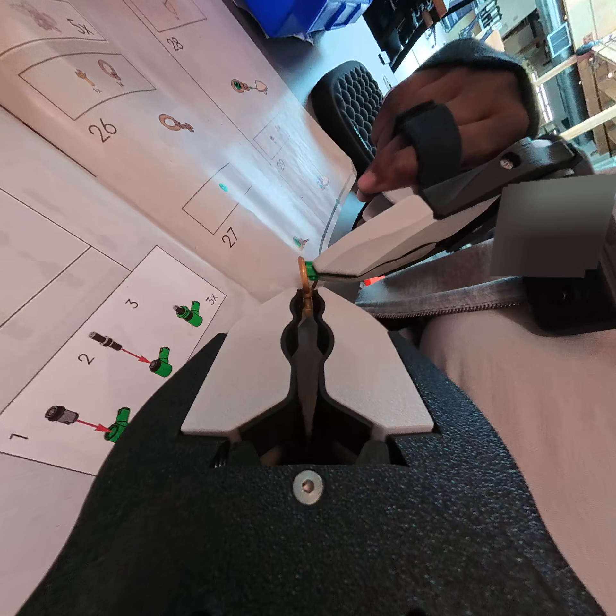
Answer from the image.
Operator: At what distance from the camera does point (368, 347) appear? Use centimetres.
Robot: 8.8 cm.
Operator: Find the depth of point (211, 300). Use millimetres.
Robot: 125 mm.
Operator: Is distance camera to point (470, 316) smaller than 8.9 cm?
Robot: No.
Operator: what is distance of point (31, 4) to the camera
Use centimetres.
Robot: 10.6 cm.
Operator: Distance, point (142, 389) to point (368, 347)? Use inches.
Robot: 3.4 in.
